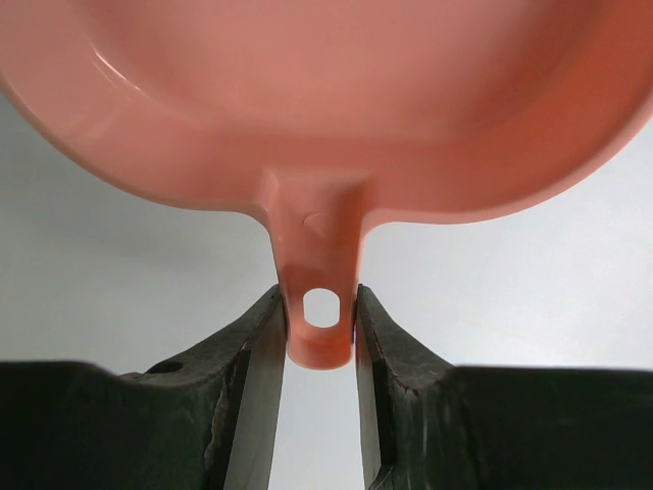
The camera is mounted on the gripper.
Ranking the point at x=103, y=279 and the point at x=517, y=192 by distance from the camera, which comes out farther?
It would be the point at x=103, y=279.
What's the range from the camera to the point at x=608, y=328?
Approximately 24.4 cm.
Tell me the distance from the camera to the point at x=516, y=271.
Roughly 23.5 cm.
I want to know how far the point at x=374, y=104 is from the camera.
Depth: 11.7 cm.
Estimate depth: the point at x=107, y=239.
21.0 cm, roughly.
What's the depth to the point at x=155, y=335?
Close to 22.5 cm.
